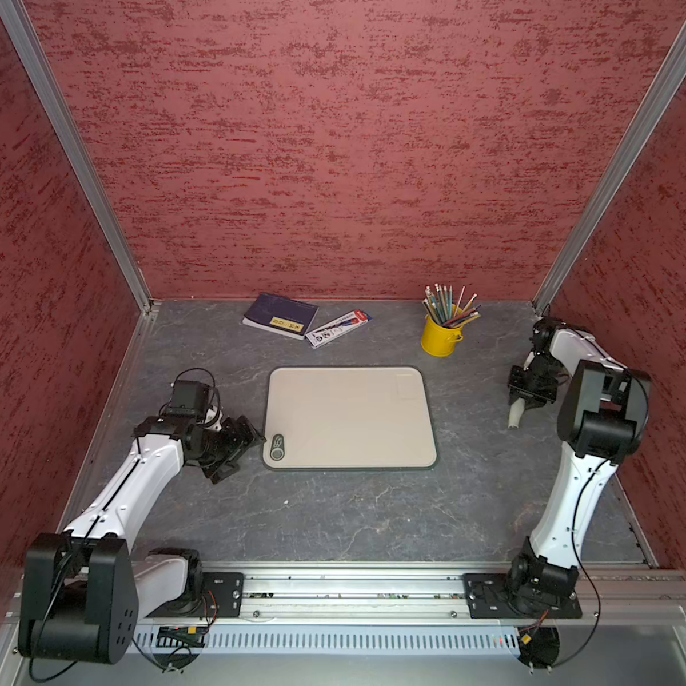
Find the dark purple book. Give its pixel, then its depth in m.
(275, 315), 1.182 m
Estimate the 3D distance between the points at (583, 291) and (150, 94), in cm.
111.8
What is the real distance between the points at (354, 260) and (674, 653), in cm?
102.8
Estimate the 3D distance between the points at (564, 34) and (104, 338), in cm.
118.0
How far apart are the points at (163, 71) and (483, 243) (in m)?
0.840
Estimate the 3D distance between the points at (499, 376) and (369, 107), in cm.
71.6
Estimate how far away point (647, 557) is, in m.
0.850
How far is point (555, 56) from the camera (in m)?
0.773
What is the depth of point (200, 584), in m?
0.701
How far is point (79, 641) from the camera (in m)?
0.403
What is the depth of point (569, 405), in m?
0.626
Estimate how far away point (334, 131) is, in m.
0.880
